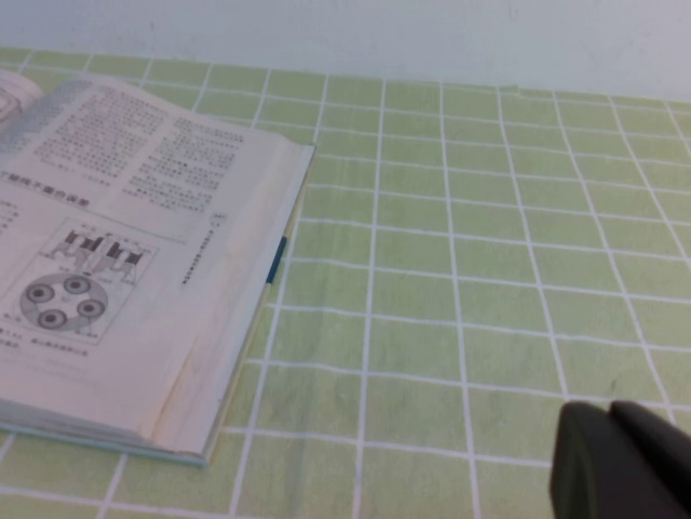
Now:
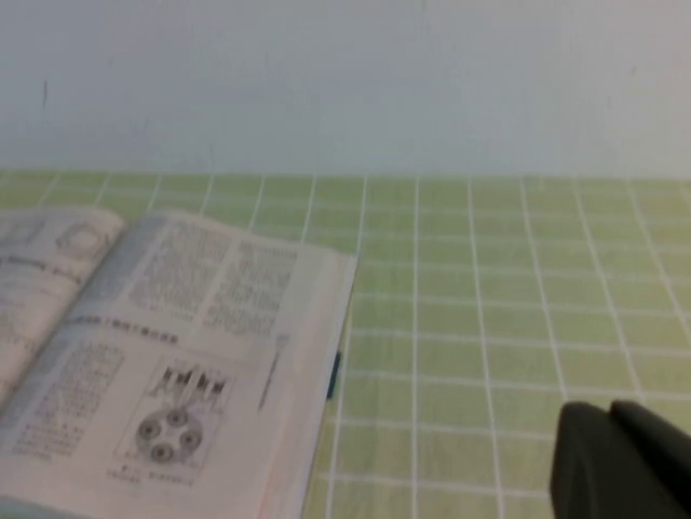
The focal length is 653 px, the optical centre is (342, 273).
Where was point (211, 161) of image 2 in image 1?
[151, 43]
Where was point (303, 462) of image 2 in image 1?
[232, 343]
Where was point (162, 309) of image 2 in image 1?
[73, 171]
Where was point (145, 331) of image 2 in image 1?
[48, 190]
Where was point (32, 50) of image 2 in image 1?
out of view
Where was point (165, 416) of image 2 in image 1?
[62, 281]
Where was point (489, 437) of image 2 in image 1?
[454, 329]
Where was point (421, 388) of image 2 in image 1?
[378, 277]
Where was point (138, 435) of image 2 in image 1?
[24, 297]
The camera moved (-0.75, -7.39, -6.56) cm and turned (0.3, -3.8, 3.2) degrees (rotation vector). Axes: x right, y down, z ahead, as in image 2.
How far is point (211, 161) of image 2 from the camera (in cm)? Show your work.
In image 1: (151, 43)
Lens distortion: small
With the camera's turn undone = (151, 43) rotated by (-0.3, 3.8, -3.2) degrees = (185, 60)
Disparity in y = 60 - 161 = -101 px
Pixels from centre = 60 - 273 = -213 px
Depth = (focal length * move down - pixels from centre * move ahead) / disparity = (653 * (-7.39) - (-213) * (-6.56)) / (-101) = (-4825.67 - 1397.28) / (-101) = -6222.95 / (-101) = 61.6 cm
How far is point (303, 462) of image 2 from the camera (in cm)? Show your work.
In image 1: (232, 343)
Lens distortion: small
With the camera's turn undone = (232, 343) rotated by (-0.3, 3.8, -3.2) degrees = (280, 351)
Disparity in y = 351 - 462 = -111 px
Pixels from centre = 351 - 273 = 78 px
Depth = (focal length * move down - pixels from centre * move ahead) / disparity = (653 * (-7.39) - 78 * (-6.56)) / (-111) = (-4825.67 - (-511.68)) / (-111) = -4313.99 / (-111) = 38.9 cm
